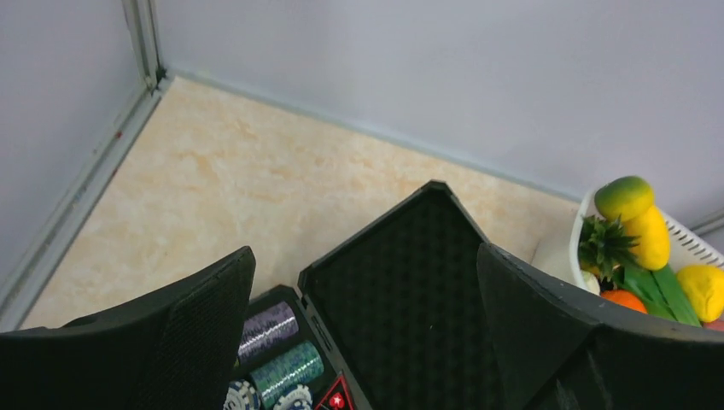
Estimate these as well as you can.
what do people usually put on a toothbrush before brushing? toothpaste
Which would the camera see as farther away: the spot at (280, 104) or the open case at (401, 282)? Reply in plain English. In terms of distance to the camera, between the spot at (280, 104) and the open case at (401, 282) the larger belongs to the spot at (280, 104).
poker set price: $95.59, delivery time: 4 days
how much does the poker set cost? $95.59
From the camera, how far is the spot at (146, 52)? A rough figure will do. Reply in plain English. The range from the camera to the spot at (146, 52) is 59 cm.
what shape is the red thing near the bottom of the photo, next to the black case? a triangle
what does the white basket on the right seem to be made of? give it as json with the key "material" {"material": "plastic"}
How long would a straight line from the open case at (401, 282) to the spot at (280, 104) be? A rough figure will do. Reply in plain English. In the real scene, the open case at (401, 282) and the spot at (280, 104) are separated by 41 cm, point to point.
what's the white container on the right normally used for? it's normally used for holding and carrying things like fruit or other small items.
